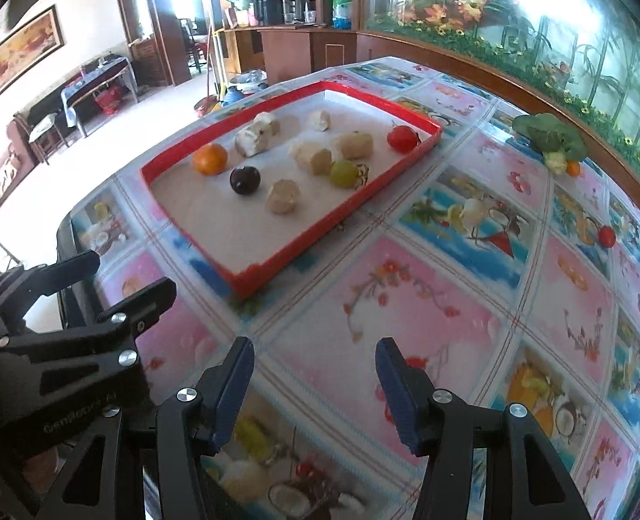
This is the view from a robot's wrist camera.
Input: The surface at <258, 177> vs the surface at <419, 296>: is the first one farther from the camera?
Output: yes
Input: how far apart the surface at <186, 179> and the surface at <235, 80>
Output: 1.887 meters
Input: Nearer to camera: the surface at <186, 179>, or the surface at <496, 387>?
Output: the surface at <496, 387>
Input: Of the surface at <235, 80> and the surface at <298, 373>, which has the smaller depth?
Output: the surface at <298, 373>
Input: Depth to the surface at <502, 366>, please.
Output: 0.153 meters
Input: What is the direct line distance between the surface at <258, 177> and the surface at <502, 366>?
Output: 0.250 meters
